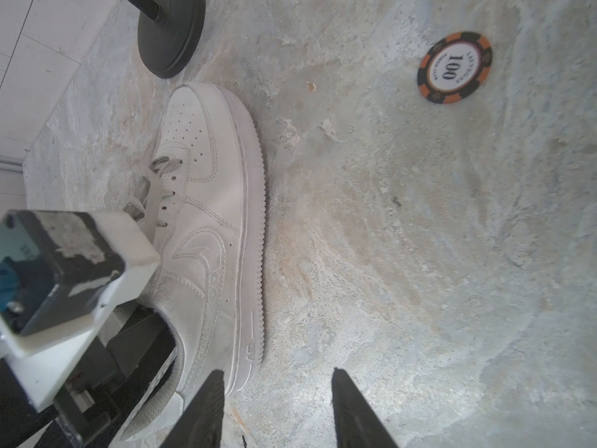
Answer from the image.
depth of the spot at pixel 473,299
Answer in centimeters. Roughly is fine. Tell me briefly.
From where the picture was taken, the spot at pixel 473,299 is about 17cm away.
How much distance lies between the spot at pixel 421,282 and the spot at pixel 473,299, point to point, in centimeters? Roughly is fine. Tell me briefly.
The Euclidean distance from the spot at pixel 421,282 to the spot at pixel 473,299 measures 3cm.
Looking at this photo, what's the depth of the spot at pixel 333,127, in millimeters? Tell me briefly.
Along the camera's viewing axis, the spot at pixel 333,127 is 219mm out.
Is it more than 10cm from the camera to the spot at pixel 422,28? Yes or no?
Yes.
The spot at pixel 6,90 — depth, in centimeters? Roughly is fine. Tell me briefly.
The spot at pixel 6,90 sits 47cm from the camera.
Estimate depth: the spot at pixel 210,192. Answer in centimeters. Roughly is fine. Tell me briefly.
The spot at pixel 210,192 lies at roughly 23cm from the camera.
